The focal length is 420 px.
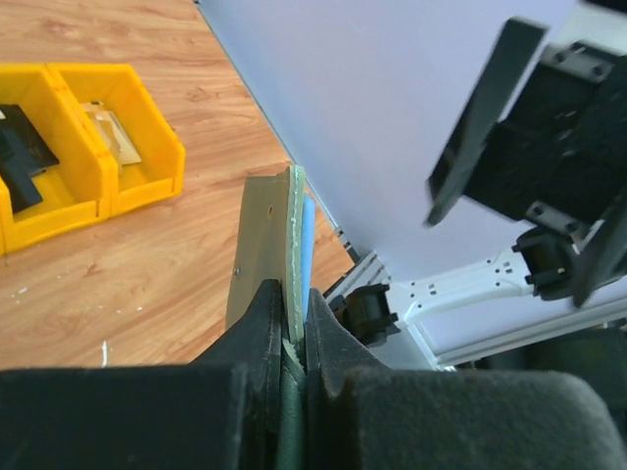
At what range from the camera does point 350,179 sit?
0.952 m

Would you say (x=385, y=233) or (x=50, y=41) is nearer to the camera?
(x=50, y=41)

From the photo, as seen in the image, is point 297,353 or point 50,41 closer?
point 297,353

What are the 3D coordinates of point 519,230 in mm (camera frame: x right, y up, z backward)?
(397, 8, -828)

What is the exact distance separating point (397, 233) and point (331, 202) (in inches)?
6.57

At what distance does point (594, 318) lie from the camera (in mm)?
796

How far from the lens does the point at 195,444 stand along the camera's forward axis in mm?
32

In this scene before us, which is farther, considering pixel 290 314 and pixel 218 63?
pixel 218 63

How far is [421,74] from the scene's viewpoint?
2.678 feet

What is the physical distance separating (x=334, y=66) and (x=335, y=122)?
0.115m

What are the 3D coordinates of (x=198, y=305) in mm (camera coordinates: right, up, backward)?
(-156, -95, -567)

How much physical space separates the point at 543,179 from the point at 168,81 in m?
0.650

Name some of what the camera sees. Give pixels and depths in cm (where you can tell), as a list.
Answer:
- tan card [111, 132]
- bins [131, 108]: 56.8 cm
- black card [8, 147]: 42.7 cm

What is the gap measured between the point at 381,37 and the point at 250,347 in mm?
856

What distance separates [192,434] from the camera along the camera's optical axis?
1.25 inches

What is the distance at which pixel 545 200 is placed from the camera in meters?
0.255

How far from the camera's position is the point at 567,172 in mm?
246

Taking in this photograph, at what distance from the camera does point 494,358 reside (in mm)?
2307
